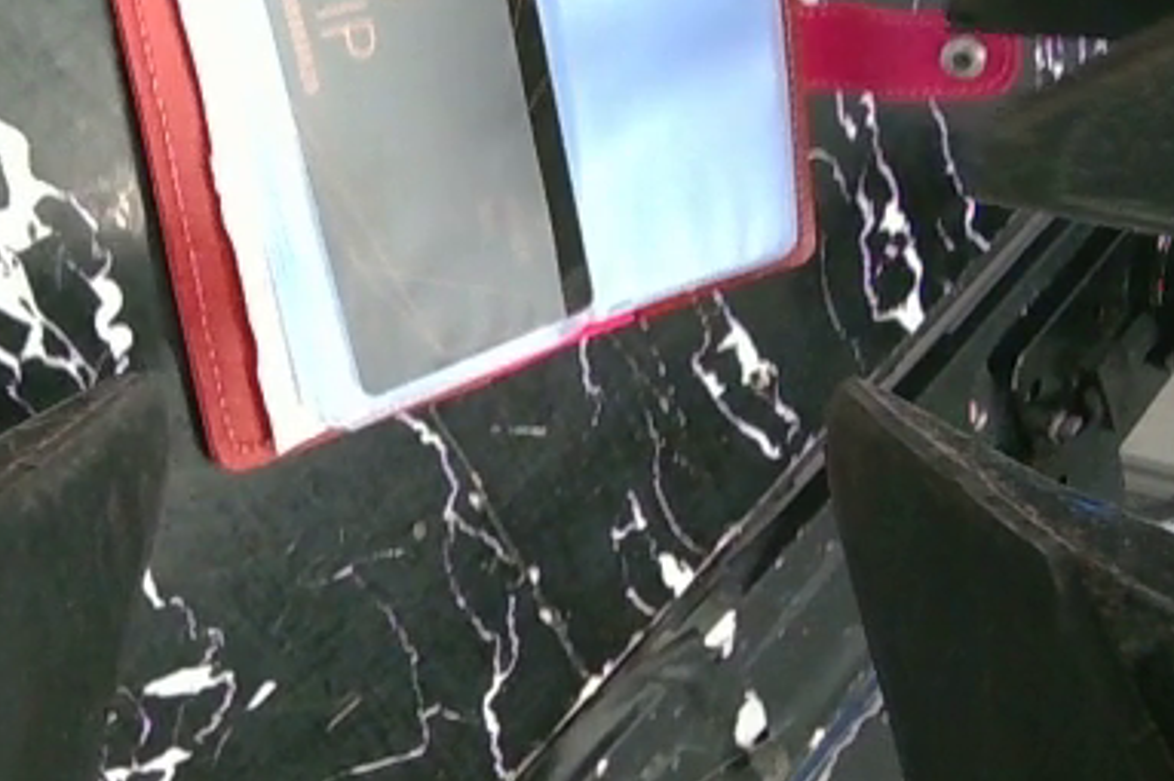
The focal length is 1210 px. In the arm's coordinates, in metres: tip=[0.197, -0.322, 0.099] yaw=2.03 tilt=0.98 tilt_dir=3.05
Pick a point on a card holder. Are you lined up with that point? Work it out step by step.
Card holder: pixel (660, 169)
Where the gripper would land if lowered vertically: (231, 336)
Offset right in the image ≈ 0.095 m
Offset up in the image ≈ 0.029 m
Image right, in the arm's axes = (cos(yaw), sin(yaw)) = (cos(2.03), sin(2.03)) = (-0.443, 0.896)
Image up, in the arm's axes = (-sin(yaw), cos(yaw)) = (-0.896, -0.443)
Move = offset right · image right + offset up · image up = 0.095 · (-0.443, 0.896) + 0.029 · (-0.896, -0.443) = (-0.068, 0.072) m
New position = tip + move = (0.197, -0.322) + (-0.068, 0.072) = (0.129, -0.250) m
Length of the move = √((-0.068)² + 0.072²) = 0.099 m
Lined up (within 0.02 m)? 0.099 ≥ 0.02, so no
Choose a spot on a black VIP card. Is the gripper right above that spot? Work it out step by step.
Black VIP card: pixel (400, 7)
Where the gripper would land if lowered vertically: (231, 336)
Offset right in the image ≈ 0.030 m
Offset up in the image ≈ 0.058 m
Image right, in the arm's axes = (cos(yaw), sin(yaw)) = (cos(2.03), sin(2.03)) = (-0.443, 0.896)
Image up, in the arm's axes = (-sin(yaw), cos(yaw)) = (-0.896, -0.443)
Move = offset right · image right + offset up · image up = 0.030 · (-0.443, 0.896) + 0.058 · (-0.896, -0.443) = (-0.065, 0.001) m
New position = tip + move = (0.197, -0.322) + (-0.065, 0.001) = (0.132, -0.321) m
Length of the move = √((-0.065)² + 0.001²) = 0.065 m
Lined up (within 0.02 m)? 0.065 ≥ 0.02, so no
